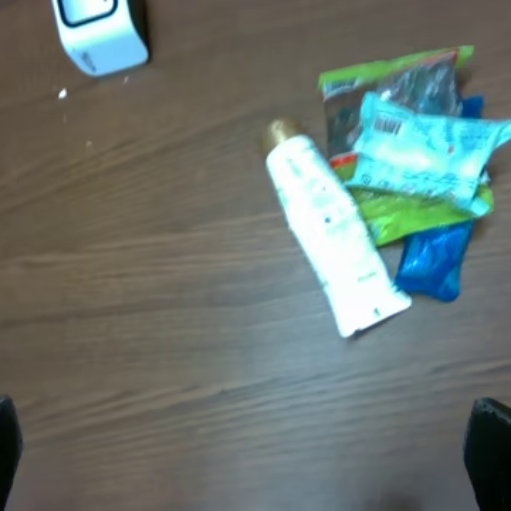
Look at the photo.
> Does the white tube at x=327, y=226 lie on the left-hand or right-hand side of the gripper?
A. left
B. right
B
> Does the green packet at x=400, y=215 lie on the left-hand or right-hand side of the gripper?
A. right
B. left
A
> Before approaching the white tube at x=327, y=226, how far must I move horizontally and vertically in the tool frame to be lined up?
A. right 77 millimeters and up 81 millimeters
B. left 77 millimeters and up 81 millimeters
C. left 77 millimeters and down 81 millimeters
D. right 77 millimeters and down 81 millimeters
D
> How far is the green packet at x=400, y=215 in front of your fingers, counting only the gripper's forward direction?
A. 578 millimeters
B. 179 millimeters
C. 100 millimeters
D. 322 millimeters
D
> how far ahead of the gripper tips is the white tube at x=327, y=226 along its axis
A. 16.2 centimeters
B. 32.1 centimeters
B
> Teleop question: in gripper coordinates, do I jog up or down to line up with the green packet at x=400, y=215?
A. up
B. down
B
